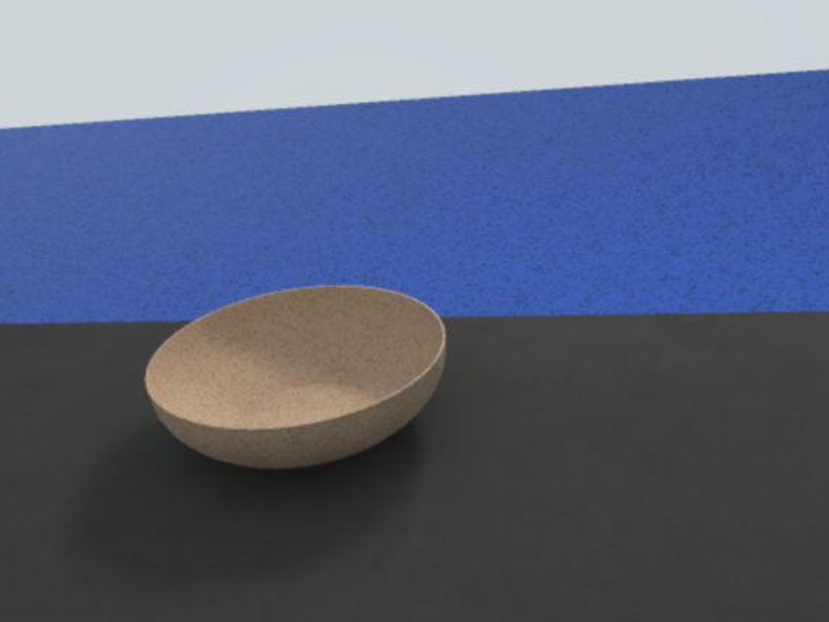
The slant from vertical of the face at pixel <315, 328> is 38 degrees.
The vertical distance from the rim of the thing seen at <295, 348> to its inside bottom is 6.5cm.
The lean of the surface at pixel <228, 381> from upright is 56 degrees.
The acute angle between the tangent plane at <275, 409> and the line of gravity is 90 degrees.
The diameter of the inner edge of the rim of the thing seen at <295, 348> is 22.8cm.
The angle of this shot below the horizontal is 25 degrees.
